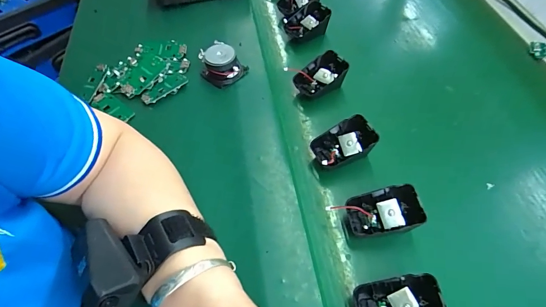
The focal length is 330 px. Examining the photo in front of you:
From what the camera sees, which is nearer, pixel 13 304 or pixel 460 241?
pixel 13 304

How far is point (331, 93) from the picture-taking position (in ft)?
1.485

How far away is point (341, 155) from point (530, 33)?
41.8cm

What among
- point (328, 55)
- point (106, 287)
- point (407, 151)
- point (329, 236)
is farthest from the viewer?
point (407, 151)

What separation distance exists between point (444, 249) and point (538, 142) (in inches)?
6.62

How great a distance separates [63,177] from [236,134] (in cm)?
19.7

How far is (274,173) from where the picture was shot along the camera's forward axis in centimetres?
36.8

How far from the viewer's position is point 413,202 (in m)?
0.316

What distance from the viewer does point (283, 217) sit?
1.114ft

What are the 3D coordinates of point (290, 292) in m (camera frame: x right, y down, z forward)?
(0.016, 0.126, 0.298)

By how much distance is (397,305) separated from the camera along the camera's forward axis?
0.917 feet

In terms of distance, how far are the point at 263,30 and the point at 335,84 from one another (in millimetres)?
183

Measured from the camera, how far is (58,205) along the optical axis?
292mm

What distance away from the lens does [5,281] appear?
0.198 meters

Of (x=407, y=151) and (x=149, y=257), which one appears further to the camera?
(x=407, y=151)

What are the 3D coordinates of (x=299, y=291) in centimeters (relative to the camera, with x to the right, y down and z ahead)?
(2.4, 12.6, 29.8)

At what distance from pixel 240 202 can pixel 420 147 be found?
29.2 cm

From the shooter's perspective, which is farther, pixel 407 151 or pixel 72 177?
pixel 407 151

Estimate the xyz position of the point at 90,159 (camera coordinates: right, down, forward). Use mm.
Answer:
(-151, 5, 270)

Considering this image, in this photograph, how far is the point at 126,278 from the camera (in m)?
0.205

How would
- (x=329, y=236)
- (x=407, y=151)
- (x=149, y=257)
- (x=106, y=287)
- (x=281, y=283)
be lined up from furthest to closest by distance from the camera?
(x=407, y=151) → (x=329, y=236) → (x=281, y=283) → (x=149, y=257) → (x=106, y=287)

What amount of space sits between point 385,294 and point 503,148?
0.254 meters

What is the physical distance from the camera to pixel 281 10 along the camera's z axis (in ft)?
1.811
